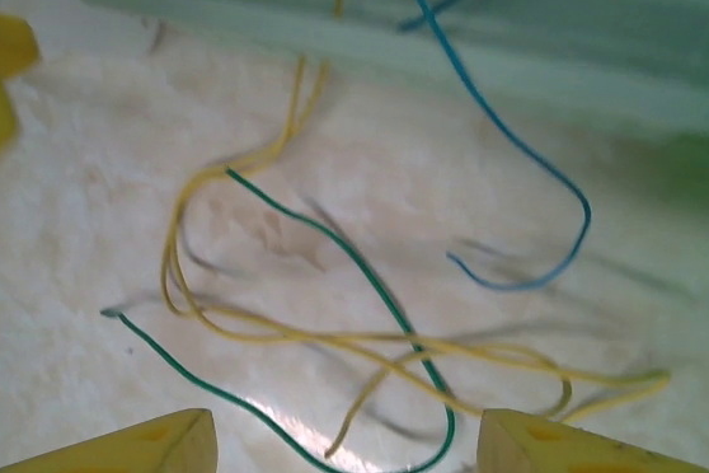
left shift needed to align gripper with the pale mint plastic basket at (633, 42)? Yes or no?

no

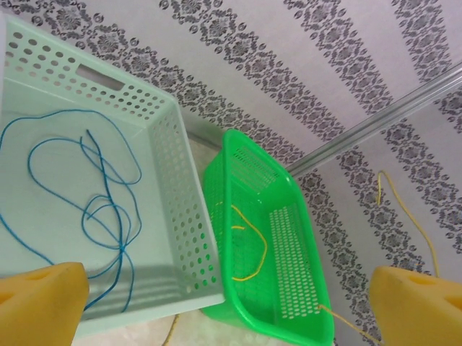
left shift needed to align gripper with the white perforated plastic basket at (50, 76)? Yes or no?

yes

